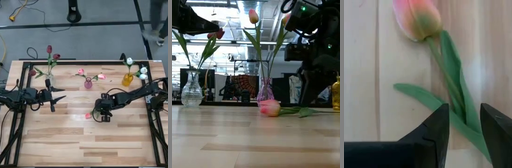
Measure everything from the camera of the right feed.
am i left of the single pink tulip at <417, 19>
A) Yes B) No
B
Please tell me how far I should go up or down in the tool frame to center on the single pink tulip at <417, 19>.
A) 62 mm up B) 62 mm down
A
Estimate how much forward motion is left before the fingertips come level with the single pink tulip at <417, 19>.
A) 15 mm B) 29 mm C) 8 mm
B
